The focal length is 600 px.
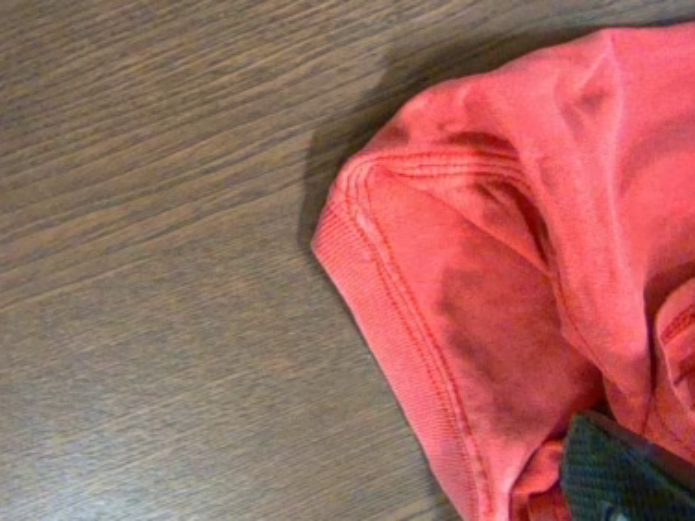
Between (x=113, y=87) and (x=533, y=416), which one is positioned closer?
(x=113, y=87)

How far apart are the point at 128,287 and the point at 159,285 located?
1.1 centimetres

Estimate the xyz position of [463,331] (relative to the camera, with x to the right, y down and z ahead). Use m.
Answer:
(0.039, 0.024, 0.216)

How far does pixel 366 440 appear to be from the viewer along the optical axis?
23.3cm

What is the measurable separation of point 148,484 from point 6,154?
0.438 ft

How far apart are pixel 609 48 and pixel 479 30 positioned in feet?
0.132

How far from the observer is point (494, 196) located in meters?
0.203

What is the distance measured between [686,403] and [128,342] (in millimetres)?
194

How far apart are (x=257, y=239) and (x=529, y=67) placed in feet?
0.338

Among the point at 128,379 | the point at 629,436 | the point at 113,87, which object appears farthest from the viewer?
the point at 128,379

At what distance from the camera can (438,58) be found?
202 millimetres

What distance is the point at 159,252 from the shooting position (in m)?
0.205

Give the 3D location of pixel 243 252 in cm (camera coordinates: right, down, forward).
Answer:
(-3.7, -0.3, 20.9)

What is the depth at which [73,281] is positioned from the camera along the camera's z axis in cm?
20.4

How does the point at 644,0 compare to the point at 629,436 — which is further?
the point at 644,0

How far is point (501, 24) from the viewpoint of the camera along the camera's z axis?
0.202 m

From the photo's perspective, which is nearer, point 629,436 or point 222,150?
point 629,436

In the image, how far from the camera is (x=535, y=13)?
0.203 metres

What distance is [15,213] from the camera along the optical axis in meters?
0.196

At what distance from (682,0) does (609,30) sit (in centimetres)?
3.1

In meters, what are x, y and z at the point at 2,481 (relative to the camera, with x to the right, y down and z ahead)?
(-0.132, 0.085, 0.218)

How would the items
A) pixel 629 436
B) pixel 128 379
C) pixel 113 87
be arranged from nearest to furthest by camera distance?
pixel 629 436
pixel 113 87
pixel 128 379

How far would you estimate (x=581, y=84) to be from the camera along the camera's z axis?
192 mm
